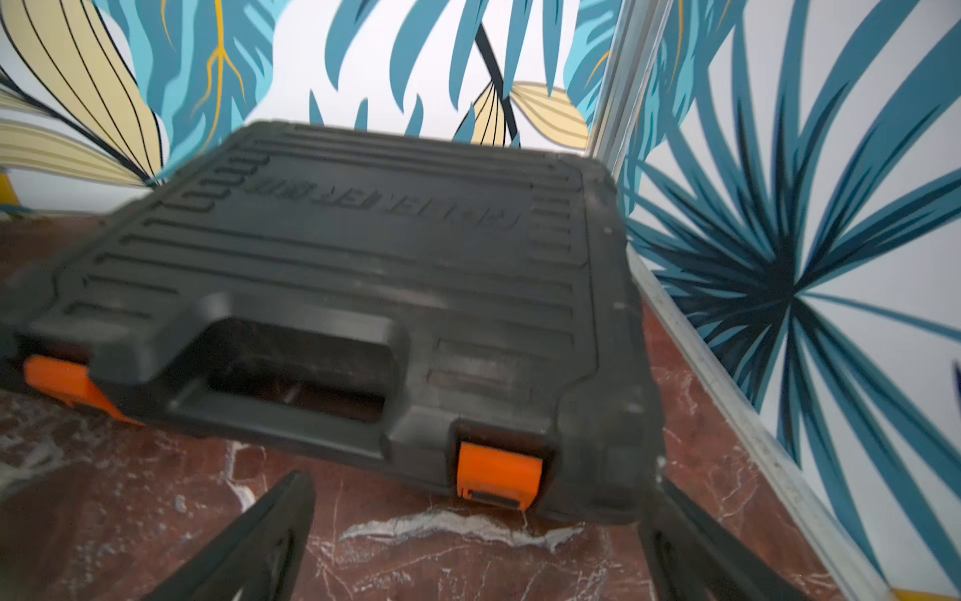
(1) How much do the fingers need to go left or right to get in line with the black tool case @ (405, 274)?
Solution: Left: 4.2 centimetres
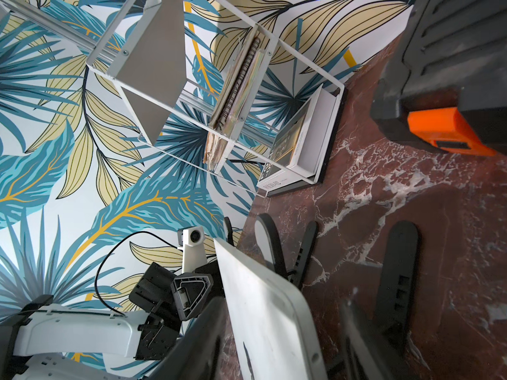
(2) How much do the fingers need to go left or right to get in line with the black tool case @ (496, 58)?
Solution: Right: 10.5 centimetres
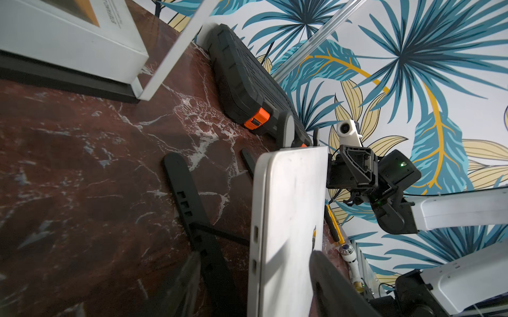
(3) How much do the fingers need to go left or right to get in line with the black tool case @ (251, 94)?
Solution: Left: 0.4 centimetres
